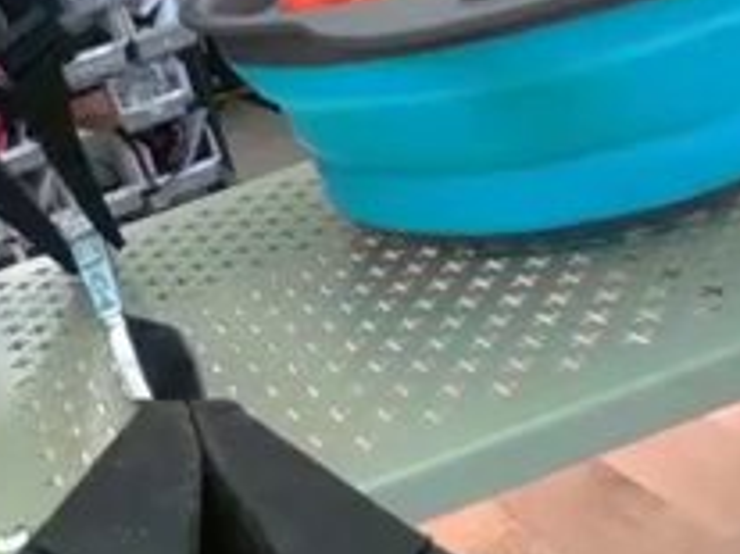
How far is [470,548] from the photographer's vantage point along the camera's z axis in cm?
47.2

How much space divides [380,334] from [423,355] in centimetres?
1.8

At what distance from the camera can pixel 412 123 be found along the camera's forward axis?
292 mm

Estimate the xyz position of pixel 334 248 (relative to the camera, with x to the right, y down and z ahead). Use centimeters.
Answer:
(-1.2, -0.9, 35.9)

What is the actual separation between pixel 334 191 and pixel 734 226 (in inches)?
4.06

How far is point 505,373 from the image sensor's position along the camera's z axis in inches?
10.51

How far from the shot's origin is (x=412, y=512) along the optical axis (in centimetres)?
23.9

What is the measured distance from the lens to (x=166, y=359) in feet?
1.020

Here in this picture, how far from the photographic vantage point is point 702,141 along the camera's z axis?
0.992 feet

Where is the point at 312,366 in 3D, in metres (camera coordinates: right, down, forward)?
(-0.015, 0.022, 0.290)

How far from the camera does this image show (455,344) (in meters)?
0.284

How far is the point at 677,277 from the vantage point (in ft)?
0.968

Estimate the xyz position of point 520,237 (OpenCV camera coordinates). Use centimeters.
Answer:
(3.7, -1.1, 32.7)

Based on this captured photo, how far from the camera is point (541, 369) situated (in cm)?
26.6
